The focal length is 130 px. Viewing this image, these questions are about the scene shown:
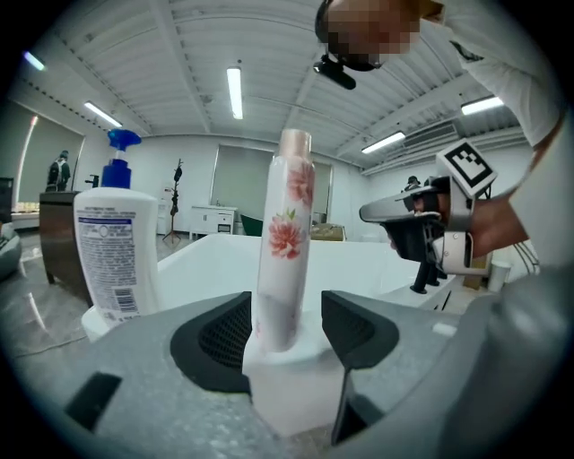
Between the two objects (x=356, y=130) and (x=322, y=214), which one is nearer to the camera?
(x=356, y=130)

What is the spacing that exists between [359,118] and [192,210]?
426.6cm

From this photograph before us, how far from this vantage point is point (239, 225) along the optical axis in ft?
11.456

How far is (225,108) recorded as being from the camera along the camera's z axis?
226.8 centimetres

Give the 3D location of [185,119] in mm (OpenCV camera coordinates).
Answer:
(-2624, -2728, 2400)

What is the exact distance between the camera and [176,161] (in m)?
2.946

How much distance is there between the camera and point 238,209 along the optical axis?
3679mm

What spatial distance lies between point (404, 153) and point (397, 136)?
1036 mm

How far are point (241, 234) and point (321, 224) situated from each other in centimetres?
208.4

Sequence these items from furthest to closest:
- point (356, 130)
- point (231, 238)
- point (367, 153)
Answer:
point (367, 153) > point (356, 130) > point (231, 238)

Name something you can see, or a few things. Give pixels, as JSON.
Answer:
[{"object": "flower bottle", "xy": [285, 242]}]

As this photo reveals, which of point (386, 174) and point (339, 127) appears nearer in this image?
point (339, 127)

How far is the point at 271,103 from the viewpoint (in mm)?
2185

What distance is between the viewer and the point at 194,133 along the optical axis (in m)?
2.800

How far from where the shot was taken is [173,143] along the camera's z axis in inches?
111.49

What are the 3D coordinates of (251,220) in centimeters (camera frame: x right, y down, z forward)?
(-82.5, -14.5, 297.8)

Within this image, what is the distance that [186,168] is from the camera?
3.070 meters

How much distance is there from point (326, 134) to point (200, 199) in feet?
12.431
